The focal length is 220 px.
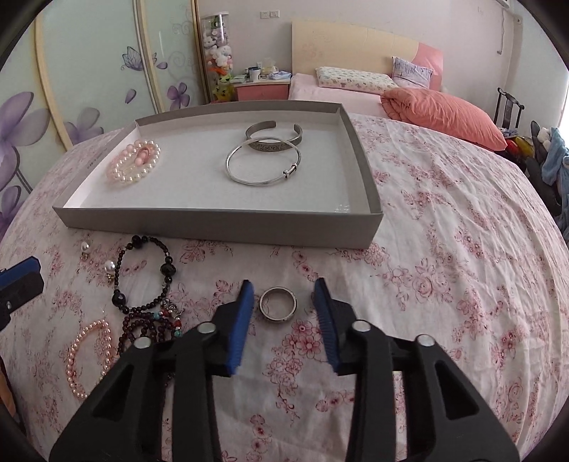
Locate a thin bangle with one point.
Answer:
(263,165)

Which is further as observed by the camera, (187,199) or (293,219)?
(187,199)

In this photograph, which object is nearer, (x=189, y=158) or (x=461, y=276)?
(x=461, y=276)

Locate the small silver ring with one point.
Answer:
[277, 304]

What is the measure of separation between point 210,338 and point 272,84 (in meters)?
1.886

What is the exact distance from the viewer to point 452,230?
0.499 feet

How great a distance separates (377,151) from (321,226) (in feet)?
0.535

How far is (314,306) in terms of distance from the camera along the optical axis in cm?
11.4

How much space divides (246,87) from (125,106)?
1.009 metres

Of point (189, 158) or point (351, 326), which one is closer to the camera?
point (351, 326)

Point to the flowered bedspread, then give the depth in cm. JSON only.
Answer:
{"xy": [445, 270], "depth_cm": 12.9}

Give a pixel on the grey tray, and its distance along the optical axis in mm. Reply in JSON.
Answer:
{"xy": [221, 222], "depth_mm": 130}

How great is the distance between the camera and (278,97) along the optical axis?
5.222 ft

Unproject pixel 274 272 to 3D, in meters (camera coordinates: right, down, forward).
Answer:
(-0.006, 0.026, 0.136)

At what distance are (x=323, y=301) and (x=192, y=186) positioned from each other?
0.517 ft

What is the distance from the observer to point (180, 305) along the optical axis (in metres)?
0.121

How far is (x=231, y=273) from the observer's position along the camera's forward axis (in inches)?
5.34

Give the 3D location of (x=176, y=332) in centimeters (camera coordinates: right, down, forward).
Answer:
(-6.0, 5.6, 10.2)

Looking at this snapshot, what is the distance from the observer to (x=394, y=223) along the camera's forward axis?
159 mm

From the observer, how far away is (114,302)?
11.2 cm

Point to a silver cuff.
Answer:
(274, 137)

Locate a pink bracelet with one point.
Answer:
(123, 162)

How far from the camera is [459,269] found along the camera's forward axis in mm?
127
